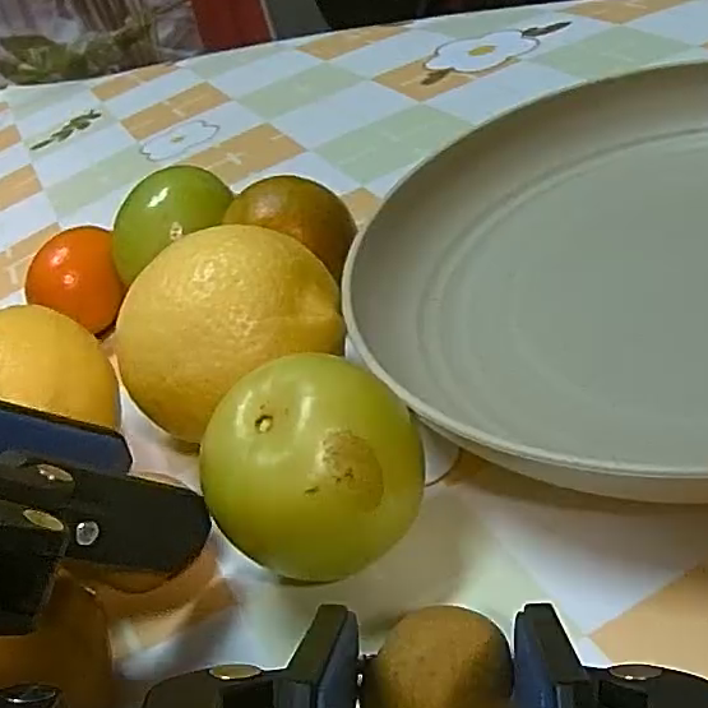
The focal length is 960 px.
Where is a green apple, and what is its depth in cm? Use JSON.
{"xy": [313, 458], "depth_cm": 17.8}
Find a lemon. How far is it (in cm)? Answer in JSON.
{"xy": [227, 302], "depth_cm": 21.8}
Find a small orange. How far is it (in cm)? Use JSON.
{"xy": [72, 273], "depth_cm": 29.7}
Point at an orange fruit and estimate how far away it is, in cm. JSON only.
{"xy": [291, 204], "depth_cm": 26.9}
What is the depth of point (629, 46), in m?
0.40
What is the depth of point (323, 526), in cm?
17.9
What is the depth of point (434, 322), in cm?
25.8
